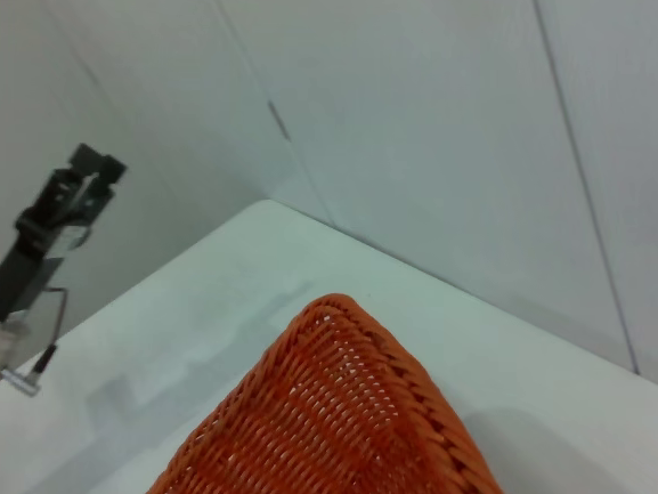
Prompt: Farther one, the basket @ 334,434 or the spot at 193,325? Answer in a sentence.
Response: I'd go with the spot at 193,325.

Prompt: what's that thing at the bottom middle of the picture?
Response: it's a reddish-orange woven basket.

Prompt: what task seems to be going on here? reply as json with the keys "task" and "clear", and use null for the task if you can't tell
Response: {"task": null, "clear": false}

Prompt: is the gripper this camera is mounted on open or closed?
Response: can't tell, since none of its fingers are clearly in view.

